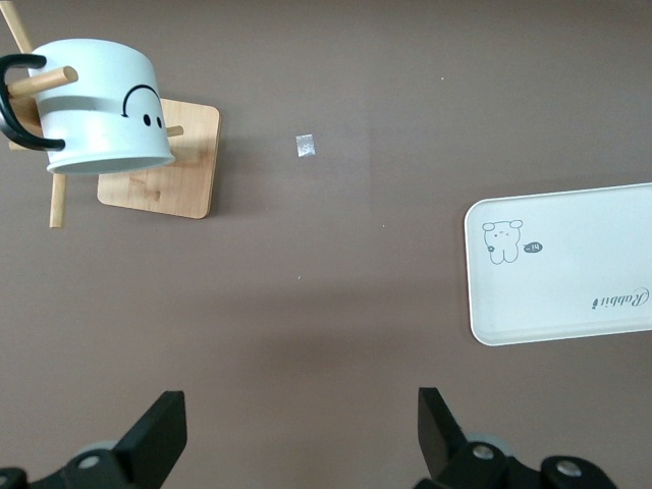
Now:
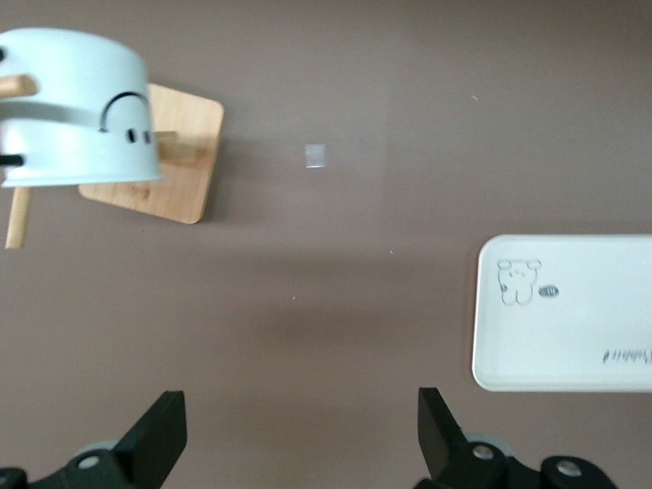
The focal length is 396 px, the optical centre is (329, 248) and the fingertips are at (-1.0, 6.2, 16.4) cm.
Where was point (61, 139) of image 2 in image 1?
[92, 124]
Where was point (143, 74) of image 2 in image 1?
[152, 72]
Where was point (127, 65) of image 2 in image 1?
[140, 63]
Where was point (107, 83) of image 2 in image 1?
[126, 78]
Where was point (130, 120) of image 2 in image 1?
[145, 107]
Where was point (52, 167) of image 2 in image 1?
[86, 147]
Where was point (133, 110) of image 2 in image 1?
[147, 99]
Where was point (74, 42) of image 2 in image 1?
[99, 46]
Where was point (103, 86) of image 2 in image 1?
[123, 80]
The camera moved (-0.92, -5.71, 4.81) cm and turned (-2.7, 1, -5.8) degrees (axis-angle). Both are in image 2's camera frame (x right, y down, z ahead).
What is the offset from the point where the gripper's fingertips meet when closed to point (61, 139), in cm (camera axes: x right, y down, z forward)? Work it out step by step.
Match in image 1: (92, 124)
Lens distortion: small
With the camera's turn undone = (92, 124) rotated by (2.7, -1, 5.8) degrees = (93, 77)
Parallax in y = 77 - 139 = -62 px
Pixels from centre = 77 - 248 = -171 px
Depth = (focal length * move down - pixels from centre * move ahead) / parallax = (396 * (-5.71) - (-171) * 4.81) / (-62) = (-2261.16 - (-822.51)) / (-62) = -1438.65 / (-62) = 23.2 cm
Right of the camera ~ -15.9 cm
Down from the camera ~ -6.5 cm
Offset = (right, down, depth) - fingertips = (-15.9, -6.5, 23.2) - (-1.0, 6.2, 16.4) = (-14.9, -12.7, 6.8) cm
Is that point where the fingertips would close? no
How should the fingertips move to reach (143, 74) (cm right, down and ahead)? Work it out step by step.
Match in image 1: (152, 72)
Lens distortion: small
With the camera's turn undone = (152, 72) rotated by (2.7, -1, 5.8) degrees = (160, 30)
Parallax in y = 30 - 74 = -44 px
Pixels from centre = 30 - 248 = -218 px
Depth = (focal length * move down - pixels from centre * move ahead) / parallax = (396 * (-5.71) - (-218) * 4.81) / (-44) = (-2261.16 - (-1048.58)) / (-44) = -1212.58 / (-44) = 27.6 cm
Right of the camera ~ -13.1 cm
Down from the camera ~ -12.2 cm
Offset = (right, down, depth) - fingertips = (-13.1, -12.2, 27.6) - (-1.0, 6.2, 16.4) = (-12.1, -18.4, 11.2) cm
Is that point where the fingertips would close? no
